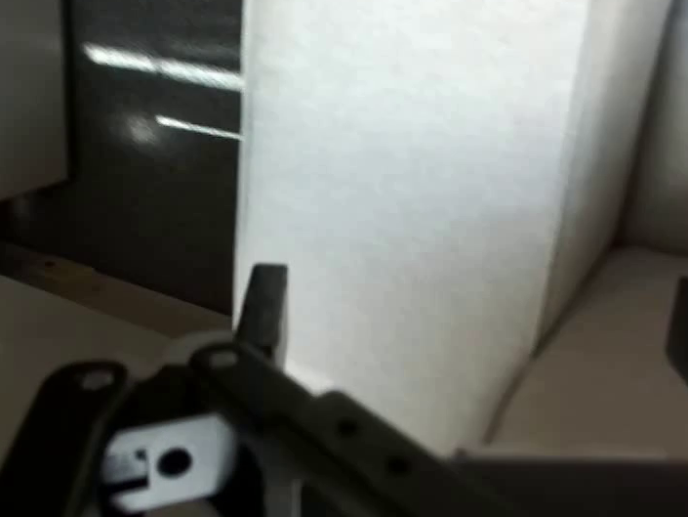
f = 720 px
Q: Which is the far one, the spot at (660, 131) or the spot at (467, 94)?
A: The spot at (660, 131).
